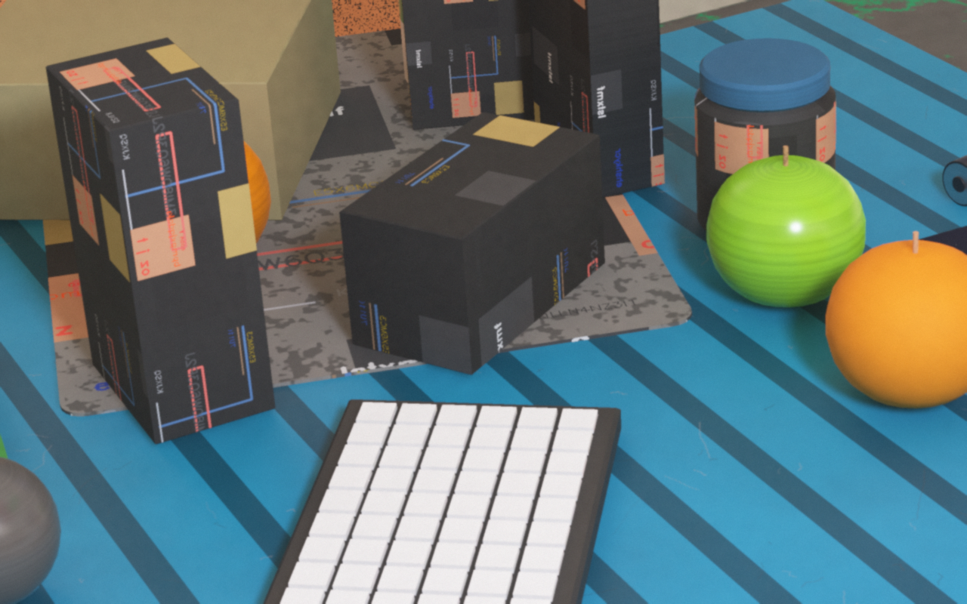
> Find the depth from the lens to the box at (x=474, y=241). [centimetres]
116.1 cm
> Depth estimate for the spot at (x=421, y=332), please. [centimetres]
119.2 cm
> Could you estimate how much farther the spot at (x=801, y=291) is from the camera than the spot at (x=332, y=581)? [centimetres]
18.5 cm
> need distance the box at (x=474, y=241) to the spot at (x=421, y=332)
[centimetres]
6.0 cm
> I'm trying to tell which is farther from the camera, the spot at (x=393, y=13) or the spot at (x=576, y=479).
the spot at (x=393, y=13)
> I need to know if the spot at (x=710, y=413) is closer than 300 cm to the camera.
yes
